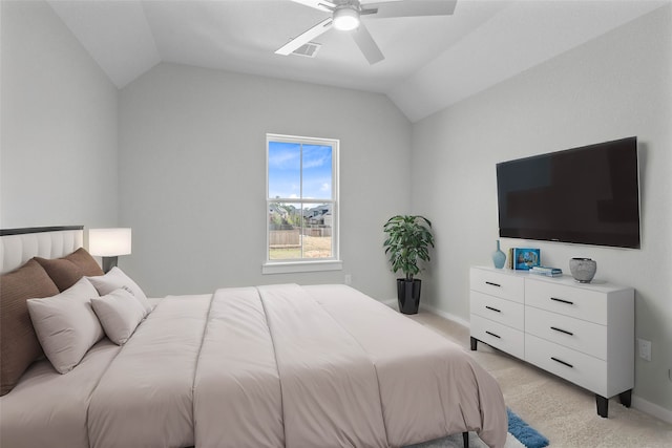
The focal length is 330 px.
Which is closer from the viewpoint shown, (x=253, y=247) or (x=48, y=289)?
(x=48, y=289)

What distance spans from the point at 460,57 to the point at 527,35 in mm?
684

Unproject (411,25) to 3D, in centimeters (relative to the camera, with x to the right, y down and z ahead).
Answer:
(66, -176, 294)

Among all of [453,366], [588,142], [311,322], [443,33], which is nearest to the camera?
[453,366]

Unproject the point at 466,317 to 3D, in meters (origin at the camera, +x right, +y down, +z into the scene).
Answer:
(1.51, 1.08, 3.83)

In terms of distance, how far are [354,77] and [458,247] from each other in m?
2.38

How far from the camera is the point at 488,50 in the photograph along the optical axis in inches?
122

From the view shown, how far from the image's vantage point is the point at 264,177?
13.2ft

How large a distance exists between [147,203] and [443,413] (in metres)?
3.44

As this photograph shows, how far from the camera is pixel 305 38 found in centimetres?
232

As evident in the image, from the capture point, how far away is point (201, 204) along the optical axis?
3766mm

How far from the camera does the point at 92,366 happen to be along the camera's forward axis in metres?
1.45

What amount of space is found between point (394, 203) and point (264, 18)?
274 cm

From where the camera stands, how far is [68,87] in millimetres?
2383

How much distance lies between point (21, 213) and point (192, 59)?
93.7 inches

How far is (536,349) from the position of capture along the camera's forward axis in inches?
101

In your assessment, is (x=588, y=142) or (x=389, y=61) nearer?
(x=588, y=142)

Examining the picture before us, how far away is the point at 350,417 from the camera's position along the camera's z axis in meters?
1.41

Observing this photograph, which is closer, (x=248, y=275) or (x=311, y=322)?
(x=311, y=322)

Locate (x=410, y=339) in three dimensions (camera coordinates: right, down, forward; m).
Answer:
(0.39, 0.61, 1.76)

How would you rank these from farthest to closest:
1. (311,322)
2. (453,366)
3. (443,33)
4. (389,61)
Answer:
(389,61) → (443,33) → (311,322) → (453,366)

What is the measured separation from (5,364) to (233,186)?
279 centimetres

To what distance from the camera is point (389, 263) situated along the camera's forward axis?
4.58 metres
